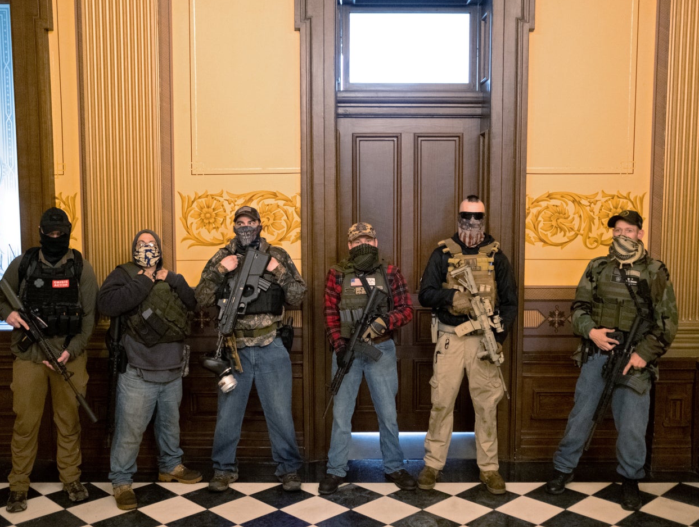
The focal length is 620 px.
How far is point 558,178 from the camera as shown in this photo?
403cm

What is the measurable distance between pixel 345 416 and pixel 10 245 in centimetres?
250

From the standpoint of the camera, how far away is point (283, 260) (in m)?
3.64

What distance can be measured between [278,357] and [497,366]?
1.27 m

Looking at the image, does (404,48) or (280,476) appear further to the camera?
(404,48)

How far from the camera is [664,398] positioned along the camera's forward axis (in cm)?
391

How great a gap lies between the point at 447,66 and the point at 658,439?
9.19ft

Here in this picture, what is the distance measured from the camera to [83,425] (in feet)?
12.9

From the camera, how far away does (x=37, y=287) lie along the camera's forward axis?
341 cm

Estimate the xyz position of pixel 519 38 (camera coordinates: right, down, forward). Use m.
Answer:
(1.07, -1.41, 3.91)

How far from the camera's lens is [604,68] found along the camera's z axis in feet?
13.0

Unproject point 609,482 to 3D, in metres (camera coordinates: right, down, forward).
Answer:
(1.55, 1.30, 3.71)

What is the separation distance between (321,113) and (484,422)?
2133 millimetres

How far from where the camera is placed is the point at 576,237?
13.3ft

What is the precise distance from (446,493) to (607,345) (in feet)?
4.02

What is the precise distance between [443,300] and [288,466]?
1322mm

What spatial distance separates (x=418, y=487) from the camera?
3.62 m

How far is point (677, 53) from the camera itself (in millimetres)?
3900

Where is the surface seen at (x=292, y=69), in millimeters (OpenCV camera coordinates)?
(-365, -1235, 3952)

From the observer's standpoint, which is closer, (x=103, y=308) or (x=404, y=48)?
(x=103, y=308)
